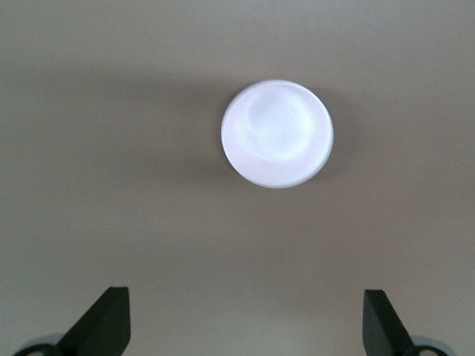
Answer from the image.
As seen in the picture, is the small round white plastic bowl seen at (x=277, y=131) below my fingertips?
No.
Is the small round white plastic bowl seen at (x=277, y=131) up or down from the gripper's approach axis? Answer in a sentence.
In the tool frame, pointing straight at the small round white plastic bowl seen at (x=277, y=131) requires the gripper to move up.
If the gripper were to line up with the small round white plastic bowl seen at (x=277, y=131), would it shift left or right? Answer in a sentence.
From the hand's current position, the small round white plastic bowl seen at (x=277, y=131) is to the right.
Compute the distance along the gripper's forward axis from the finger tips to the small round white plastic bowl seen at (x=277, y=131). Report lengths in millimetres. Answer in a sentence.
The remaining forward travel before the fingers are even with the small round white plastic bowl seen at (x=277, y=131) is 312 mm.
